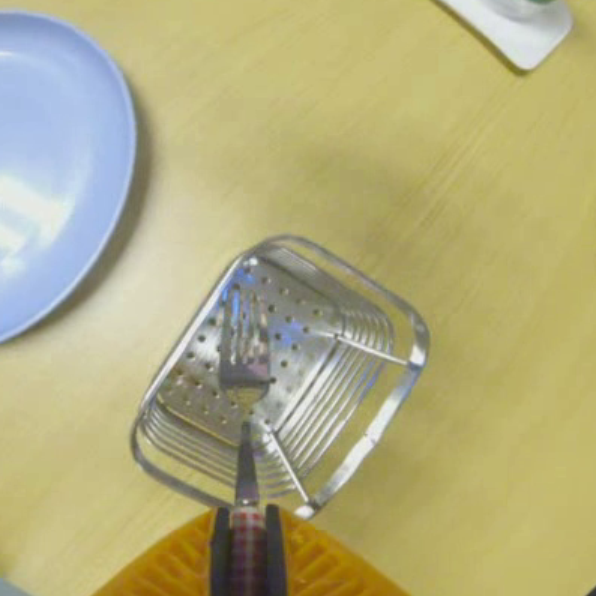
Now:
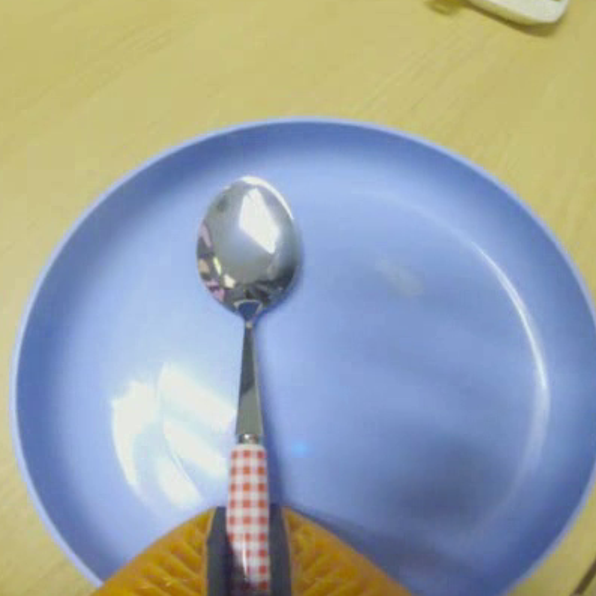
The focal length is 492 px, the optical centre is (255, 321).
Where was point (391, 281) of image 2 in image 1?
[22, 122]
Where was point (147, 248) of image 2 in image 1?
out of view
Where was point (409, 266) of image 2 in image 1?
[36, 111]
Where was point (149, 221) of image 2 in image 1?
out of view
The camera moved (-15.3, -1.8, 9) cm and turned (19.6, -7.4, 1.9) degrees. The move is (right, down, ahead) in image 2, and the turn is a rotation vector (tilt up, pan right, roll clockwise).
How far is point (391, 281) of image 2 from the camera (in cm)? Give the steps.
In image 1: (22, 122)
Lens distortion: too large to triangulate
Depth by eye ~ 18.6 cm
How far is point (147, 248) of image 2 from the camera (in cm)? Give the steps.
In image 1: out of view, so can't triangulate
Depth by eye ~ 18.7 cm
